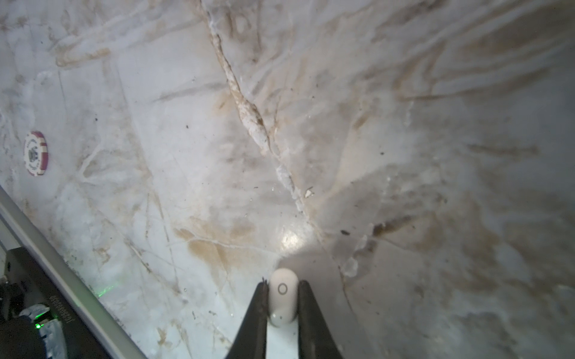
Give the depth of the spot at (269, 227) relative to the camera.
10.4 cm
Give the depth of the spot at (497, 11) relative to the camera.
6.8 cm
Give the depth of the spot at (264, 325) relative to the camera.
7.0 cm
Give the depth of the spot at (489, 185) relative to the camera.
7.1 cm
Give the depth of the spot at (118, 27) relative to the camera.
14.2 cm
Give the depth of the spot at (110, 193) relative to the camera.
15.3 cm
